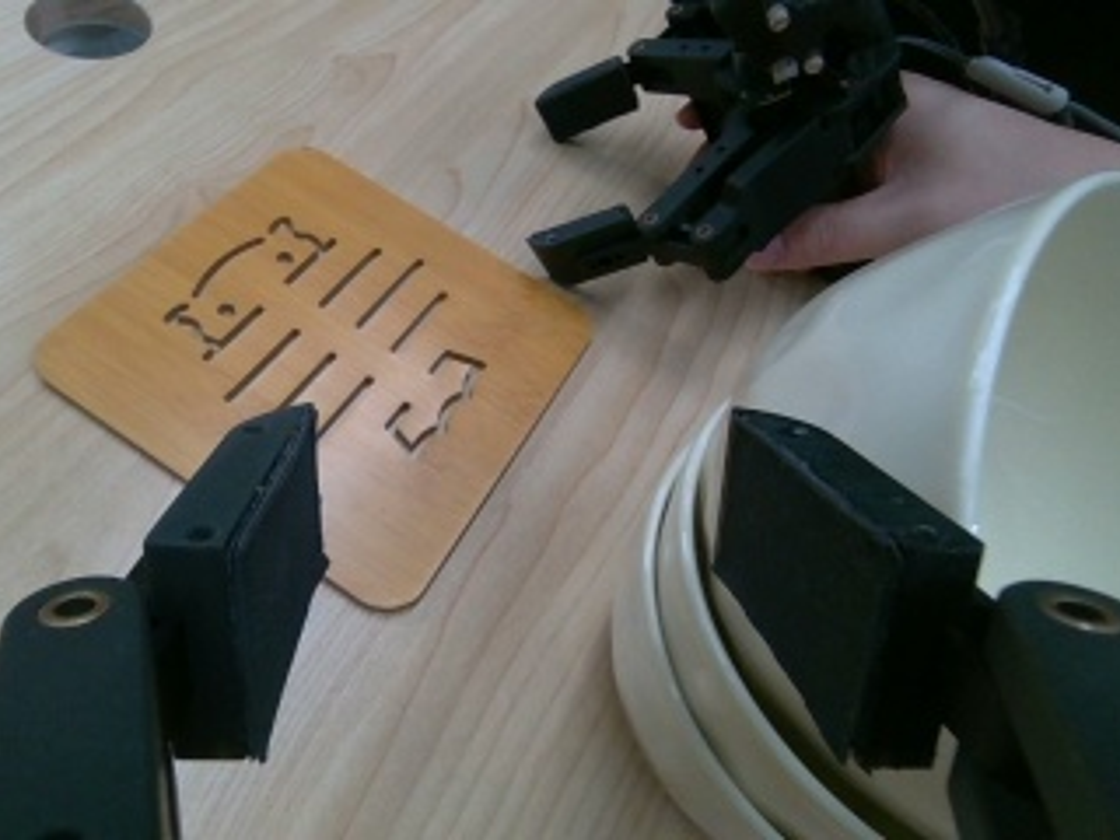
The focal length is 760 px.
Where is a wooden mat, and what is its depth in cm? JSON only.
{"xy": [309, 351], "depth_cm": 25.2}
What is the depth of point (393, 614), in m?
0.216
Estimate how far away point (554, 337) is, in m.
0.278
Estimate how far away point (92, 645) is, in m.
0.064
